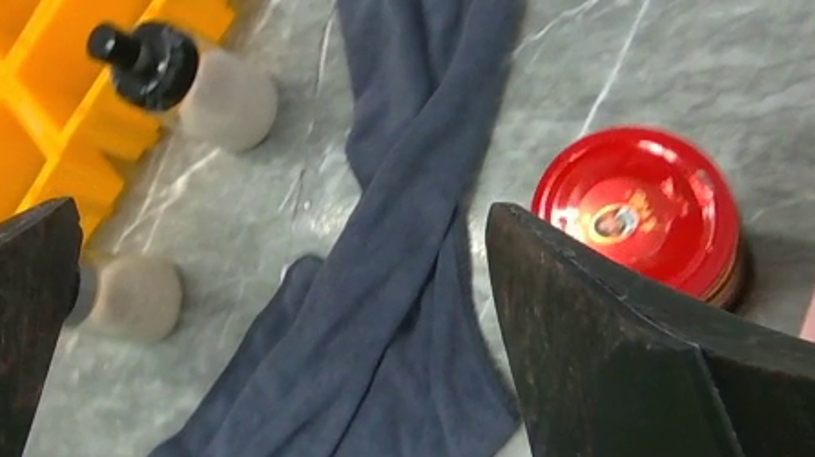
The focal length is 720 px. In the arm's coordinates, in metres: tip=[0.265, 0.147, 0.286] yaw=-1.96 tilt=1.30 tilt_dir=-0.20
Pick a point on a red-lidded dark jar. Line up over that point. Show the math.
Red-lidded dark jar: at (637, 212)
Spot straight below the gripper: (606, 327)
Error right in the image ≈ 0.046 m
Error up in the image ≈ 0.025 m
Image right, in the arm's axes = (cos(yaw), sin(yaw)) = (cos(-1.96), sin(-1.96)) = (-0.379, -0.925)
Image up, in the arm's axes = (-sin(yaw), cos(yaw)) = (0.925, -0.379)
Move = error right * image right + error up * image up = 0.046 * (-0.379, -0.925) + 0.025 * (0.925, -0.379) = (0.006, -0.052) m
Goal = tip + move = (0.265, 0.147) + (0.006, -0.052) = (0.271, 0.095) m
Distance to move = sqrt(0.006^2 + (-0.052)^2) = 0.052 m
Lined up already (within 0.02 m)? 0.052 >= 0.02, so no
